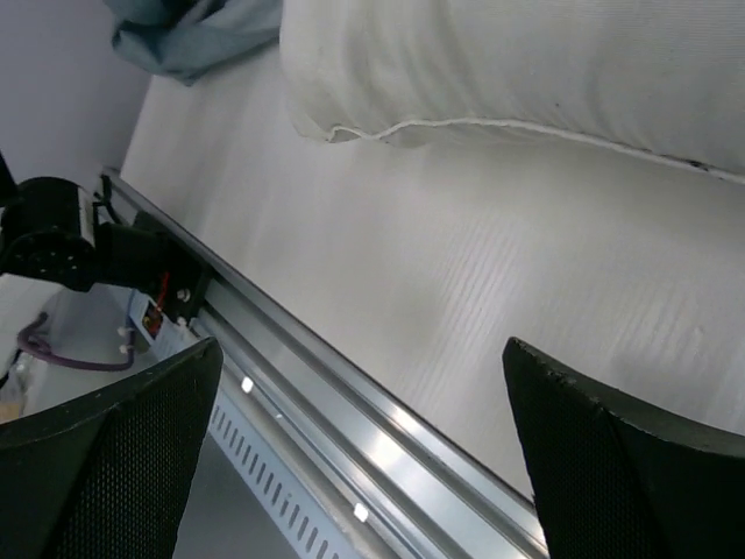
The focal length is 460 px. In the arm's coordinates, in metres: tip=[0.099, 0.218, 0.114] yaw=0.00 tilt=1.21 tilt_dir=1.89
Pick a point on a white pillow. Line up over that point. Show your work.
White pillow: pixel (637, 76)
Going straight down, the gripper lands at: (501, 359)
Error right in the picture: about 0.088 m
Error up in the picture: about 0.052 m
Picture right, in the arm's axes = (cos(yaw), sin(yaw)) = (cos(0.00), sin(0.00)) = (1.000, 0.000)
Picture up, in the arm's axes = (-sin(yaw), cos(yaw)) = (0.000, 1.000)
Move = error right * picture right + error up * picture up = 0.088 * (1.000, 0.000) + 0.052 * (0.000, 1.000) = (0.088, 0.052) m
New position = tip + move = (0.099, 0.218) + (0.088, 0.052) = (0.187, 0.270) m
Length of the move = sqrt(0.088^2 + 0.052^2) = 0.102 m
Lined up to begin with (within 0.02 m)? 0.102 >= 0.02, so no
